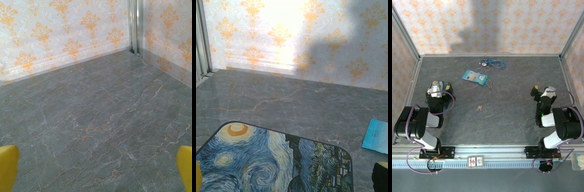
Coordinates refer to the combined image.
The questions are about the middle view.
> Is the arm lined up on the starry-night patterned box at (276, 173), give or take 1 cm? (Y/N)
N
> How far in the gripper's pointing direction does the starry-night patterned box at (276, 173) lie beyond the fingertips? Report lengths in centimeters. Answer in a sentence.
The axial distance from the jaws to the starry-night patterned box at (276, 173) is 2.9 cm.
